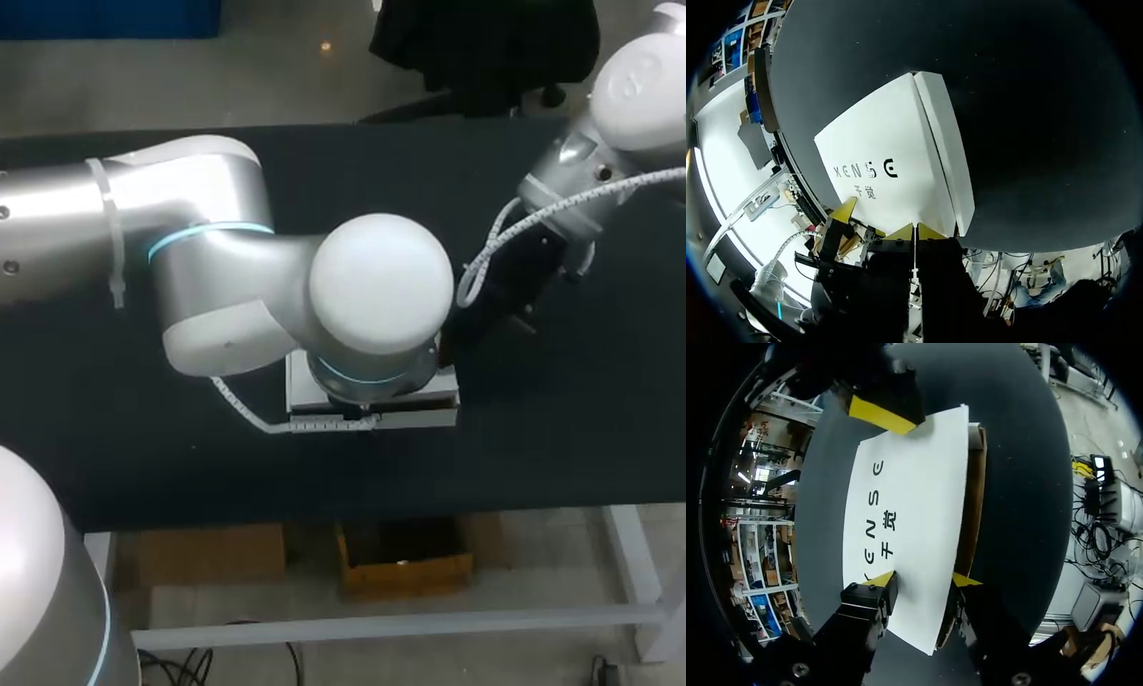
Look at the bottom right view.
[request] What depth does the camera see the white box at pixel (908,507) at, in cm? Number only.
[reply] 10.9
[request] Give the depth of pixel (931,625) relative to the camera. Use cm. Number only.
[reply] 9.4
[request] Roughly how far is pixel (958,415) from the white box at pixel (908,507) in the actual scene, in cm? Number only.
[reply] 7.9
